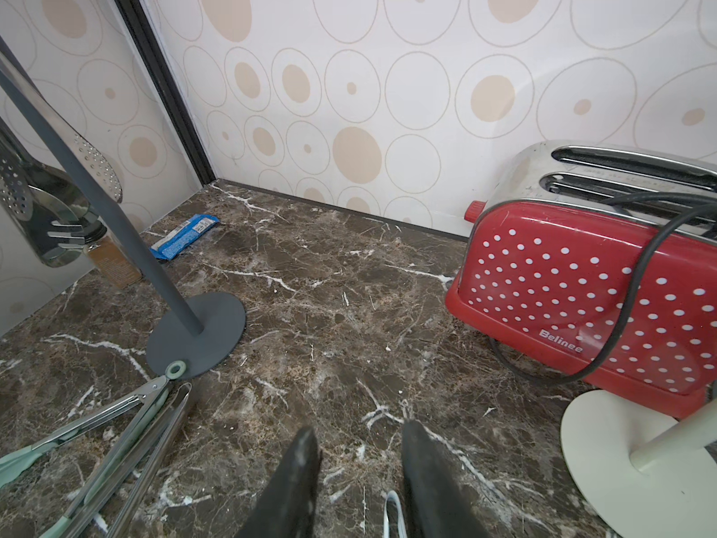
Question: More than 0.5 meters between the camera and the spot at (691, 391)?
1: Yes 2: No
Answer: 2

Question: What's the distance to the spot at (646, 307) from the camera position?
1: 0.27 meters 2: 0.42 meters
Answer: 1

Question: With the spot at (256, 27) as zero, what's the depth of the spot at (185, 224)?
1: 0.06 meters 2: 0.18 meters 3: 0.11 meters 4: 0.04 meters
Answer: 3

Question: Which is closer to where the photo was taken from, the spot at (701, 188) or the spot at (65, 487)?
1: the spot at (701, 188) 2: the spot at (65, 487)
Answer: 1

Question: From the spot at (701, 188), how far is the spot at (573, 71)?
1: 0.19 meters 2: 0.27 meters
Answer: 1

